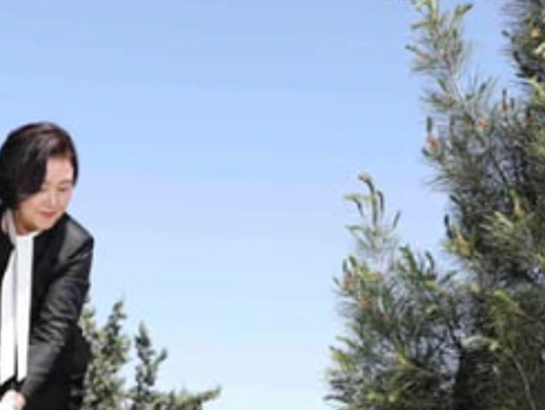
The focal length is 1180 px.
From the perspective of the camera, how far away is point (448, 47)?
473cm

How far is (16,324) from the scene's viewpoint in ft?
12.1

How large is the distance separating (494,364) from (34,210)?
5.95 feet

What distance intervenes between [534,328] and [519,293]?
0.15 m

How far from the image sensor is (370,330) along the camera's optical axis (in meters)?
4.50

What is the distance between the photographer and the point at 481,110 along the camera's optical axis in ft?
15.3

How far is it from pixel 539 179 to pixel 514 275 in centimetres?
36

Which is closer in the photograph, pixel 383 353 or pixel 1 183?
pixel 1 183

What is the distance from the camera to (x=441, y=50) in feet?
15.5

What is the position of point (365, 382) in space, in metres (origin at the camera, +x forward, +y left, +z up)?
(4.49, -0.35, -0.68)

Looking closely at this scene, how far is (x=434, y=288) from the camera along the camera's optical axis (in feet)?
14.8

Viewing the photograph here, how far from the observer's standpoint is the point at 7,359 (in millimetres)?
3663

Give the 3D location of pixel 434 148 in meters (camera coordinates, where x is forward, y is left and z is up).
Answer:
(4.68, -0.63, 0.21)

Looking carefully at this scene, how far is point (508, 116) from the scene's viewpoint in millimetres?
4616

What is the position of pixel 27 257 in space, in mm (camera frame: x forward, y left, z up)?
(3739, 786, -167)

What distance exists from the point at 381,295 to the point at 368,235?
0.80 feet

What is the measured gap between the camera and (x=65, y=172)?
12.0 feet

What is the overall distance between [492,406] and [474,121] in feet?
3.62

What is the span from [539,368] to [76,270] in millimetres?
1712
